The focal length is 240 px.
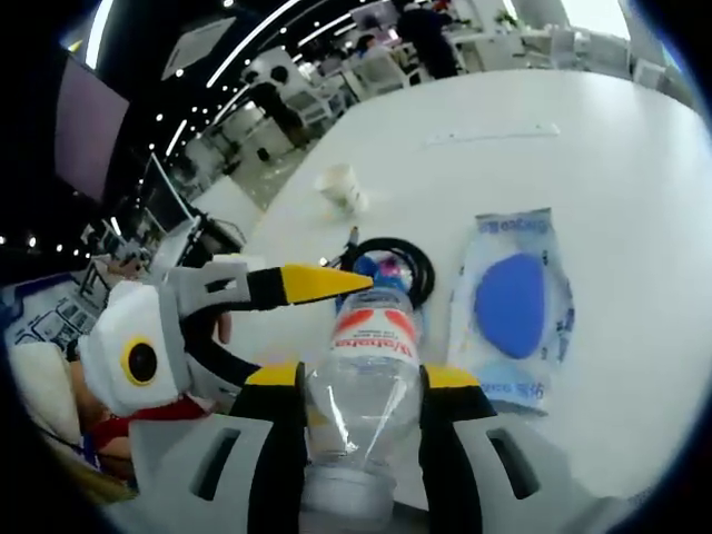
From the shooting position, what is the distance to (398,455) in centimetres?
16.6

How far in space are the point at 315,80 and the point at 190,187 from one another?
354.1 centimetres

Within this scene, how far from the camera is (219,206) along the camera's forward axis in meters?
1.751

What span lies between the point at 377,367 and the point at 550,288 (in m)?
0.208

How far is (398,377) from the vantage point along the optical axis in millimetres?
80

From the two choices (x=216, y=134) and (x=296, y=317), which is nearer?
(x=296, y=317)

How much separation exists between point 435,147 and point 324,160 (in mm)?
357

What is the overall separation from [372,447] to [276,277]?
0.080 m

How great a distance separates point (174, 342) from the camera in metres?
0.108

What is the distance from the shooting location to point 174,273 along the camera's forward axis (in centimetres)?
11.5

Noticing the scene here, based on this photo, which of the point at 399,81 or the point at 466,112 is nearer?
the point at 466,112

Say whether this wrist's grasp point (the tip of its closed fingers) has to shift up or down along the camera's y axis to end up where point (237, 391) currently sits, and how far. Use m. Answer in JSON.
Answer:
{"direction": "down", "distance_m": 0.035}

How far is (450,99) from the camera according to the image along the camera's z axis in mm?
555

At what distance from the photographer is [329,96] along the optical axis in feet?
7.453

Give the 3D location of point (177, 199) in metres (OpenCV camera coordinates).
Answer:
(-0.498, -0.168, 0.477)

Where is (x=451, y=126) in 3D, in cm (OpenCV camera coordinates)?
(20.5, -31.2, 45.0)

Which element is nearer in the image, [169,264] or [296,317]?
[296,317]

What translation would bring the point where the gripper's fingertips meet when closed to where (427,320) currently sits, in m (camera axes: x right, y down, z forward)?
(0.059, 0.008, 0.113)

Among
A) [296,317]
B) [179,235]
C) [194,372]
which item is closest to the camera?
[194,372]

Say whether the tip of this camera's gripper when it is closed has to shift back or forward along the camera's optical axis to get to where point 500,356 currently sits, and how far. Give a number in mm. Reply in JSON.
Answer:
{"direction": "forward", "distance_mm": 50}

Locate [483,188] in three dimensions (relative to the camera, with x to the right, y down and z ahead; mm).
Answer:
(179, -108, 304)

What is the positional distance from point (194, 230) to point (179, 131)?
5157 millimetres

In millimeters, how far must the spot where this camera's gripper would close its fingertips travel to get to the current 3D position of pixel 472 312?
130

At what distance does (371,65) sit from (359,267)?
2478 mm

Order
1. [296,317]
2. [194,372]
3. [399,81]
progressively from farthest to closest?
[399,81] > [296,317] > [194,372]

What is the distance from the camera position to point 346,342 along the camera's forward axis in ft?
0.316

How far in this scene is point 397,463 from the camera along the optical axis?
0.161 metres
